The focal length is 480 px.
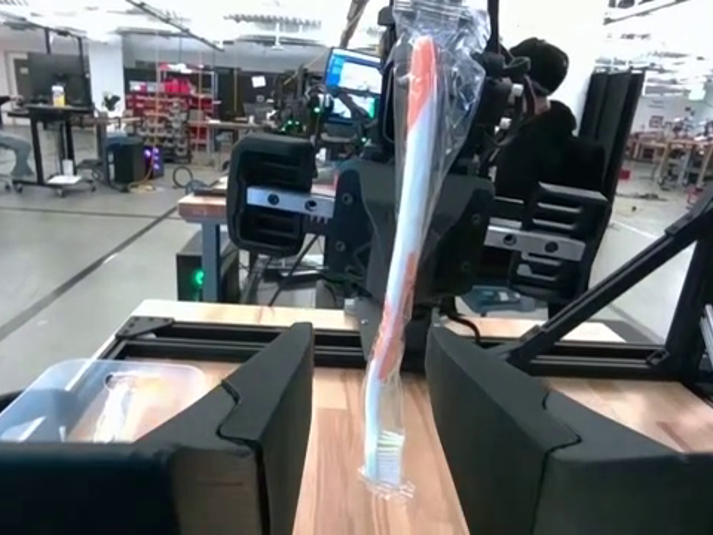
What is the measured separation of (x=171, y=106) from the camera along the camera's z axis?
17.399ft

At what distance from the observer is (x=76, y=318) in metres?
2.657

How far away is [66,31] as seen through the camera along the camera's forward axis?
4926mm

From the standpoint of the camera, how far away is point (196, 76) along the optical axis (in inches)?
205.90

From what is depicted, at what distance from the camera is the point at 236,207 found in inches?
10.04

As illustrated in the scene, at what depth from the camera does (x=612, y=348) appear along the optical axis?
695 millimetres

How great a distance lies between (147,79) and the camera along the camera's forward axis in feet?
17.236

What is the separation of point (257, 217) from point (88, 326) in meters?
2.764

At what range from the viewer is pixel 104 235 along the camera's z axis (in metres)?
4.245

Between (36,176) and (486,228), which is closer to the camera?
(486,228)

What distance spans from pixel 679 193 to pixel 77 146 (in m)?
6.627

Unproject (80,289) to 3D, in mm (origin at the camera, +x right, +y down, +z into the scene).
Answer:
(-1813, 141, 3049)

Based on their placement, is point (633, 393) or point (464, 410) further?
point (633, 393)

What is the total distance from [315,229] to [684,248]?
535 millimetres

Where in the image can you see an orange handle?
(410, 223)

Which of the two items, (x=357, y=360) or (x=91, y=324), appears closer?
(x=357, y=360)

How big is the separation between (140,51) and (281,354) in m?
6.087

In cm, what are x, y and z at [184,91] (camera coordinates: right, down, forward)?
(-191.4, -196.1, 525.1)
